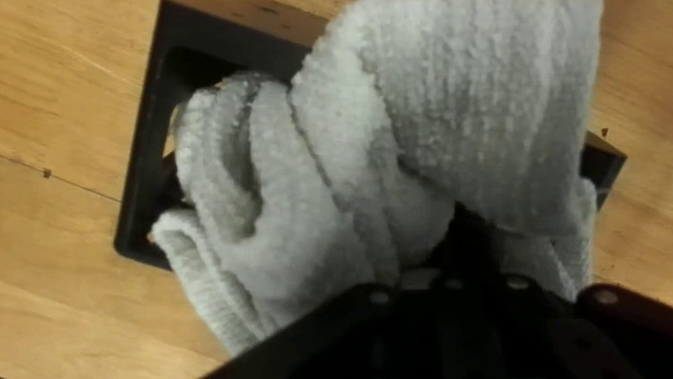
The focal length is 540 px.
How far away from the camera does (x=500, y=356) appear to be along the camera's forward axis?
9.3cm

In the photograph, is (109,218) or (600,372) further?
(109,218)

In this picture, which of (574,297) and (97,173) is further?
(97,173)

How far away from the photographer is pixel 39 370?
35.1 centimetres

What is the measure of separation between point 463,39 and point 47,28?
0.794ft

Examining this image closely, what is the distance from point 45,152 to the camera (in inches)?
11.85

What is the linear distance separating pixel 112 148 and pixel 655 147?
0.289 meters

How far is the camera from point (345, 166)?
0.130 m

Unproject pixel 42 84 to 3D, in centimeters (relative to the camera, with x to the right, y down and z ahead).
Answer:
(-15.4, -5.5, 28.8)

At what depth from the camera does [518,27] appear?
0.115m

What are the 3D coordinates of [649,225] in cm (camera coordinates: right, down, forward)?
(17.2, 2.0, 28.9)

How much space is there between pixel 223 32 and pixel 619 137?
221 mm

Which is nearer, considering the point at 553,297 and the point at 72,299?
the point at 553,297

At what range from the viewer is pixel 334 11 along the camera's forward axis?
0.265 m

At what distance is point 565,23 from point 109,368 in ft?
1.107

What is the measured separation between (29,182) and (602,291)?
29.9cm

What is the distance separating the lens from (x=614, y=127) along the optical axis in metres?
0.273

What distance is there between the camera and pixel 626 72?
264 mm

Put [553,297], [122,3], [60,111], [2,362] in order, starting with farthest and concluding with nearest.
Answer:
[2,362] → [60,111] → [122,3] → [553,297]

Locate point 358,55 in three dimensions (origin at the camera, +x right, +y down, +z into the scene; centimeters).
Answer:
(0.5, -3.1, 12.5)

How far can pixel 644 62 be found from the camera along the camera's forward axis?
262 mm

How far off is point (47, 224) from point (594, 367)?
0.309 metres

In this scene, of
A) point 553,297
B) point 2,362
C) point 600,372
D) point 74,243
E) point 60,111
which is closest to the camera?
point 600,372
